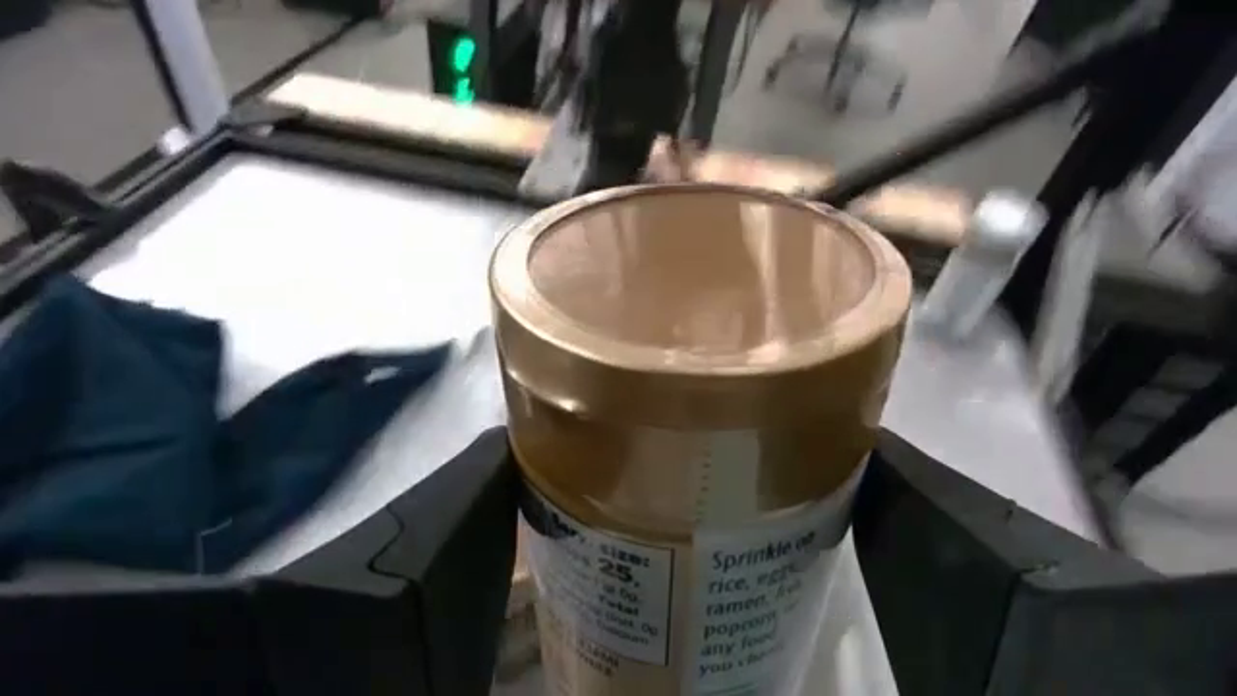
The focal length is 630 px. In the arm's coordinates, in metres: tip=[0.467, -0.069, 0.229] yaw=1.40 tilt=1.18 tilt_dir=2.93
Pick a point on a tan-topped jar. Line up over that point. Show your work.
Tan-topped jar: at (698, 418)
Going straight down, the gripper lands at: (680, 462)
Gap right in the picture ≈ -0.005 m, ignoring height (the point only appears right of the landing spot because of the viewpoint)
Gap up in the picture ≈ -0.023 m, ignoring height (the point only appears above the landing spot because of the viewpoint)
Picture right, in the arm's axes = (cos(yaw), sin(yaw)) = (cos(1.40), sin(1.40)) = (0.170, 0.985)
Picture up, in the arm's axes = (-sin(yaw), cos(yaw)) = (-0.985, 0.170)
Move = gap right * picture right + gap up * picture up = -0.005 * (0.170, 0.985) + (-0.023) * (-0.985, 0.170) = (0.022, -0.009) m
Target = tip + move = (0.467, -0.069) + (0.022, -0.009) = (0.489, -0.078) m
Distance to move = sqrt(0.022^2 + (-0.009)^2) = 0.024 m
Lined up to begin with (within 0.02 m)? 0.024 >= 0.02, so no
